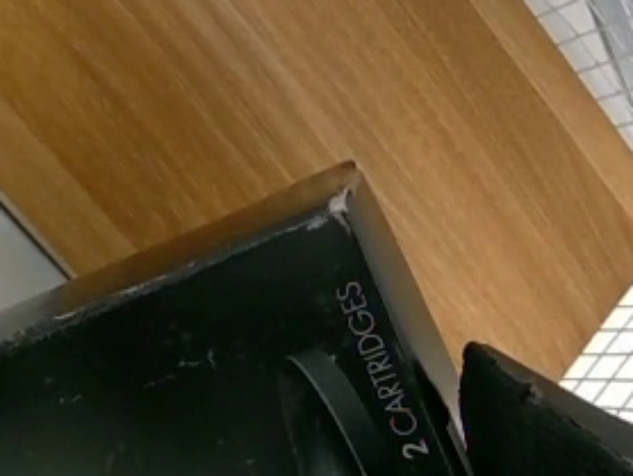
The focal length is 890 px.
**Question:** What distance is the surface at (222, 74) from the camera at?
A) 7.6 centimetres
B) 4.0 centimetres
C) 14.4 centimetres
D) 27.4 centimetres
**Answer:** D

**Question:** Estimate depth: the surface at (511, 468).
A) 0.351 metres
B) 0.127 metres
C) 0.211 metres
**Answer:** B

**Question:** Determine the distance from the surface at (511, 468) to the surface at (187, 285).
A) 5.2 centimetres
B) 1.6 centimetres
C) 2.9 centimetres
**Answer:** A

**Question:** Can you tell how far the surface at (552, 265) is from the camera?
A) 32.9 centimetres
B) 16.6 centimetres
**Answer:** A

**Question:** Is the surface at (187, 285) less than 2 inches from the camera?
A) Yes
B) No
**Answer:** B

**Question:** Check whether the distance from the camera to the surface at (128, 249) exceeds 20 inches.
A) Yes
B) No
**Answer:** B

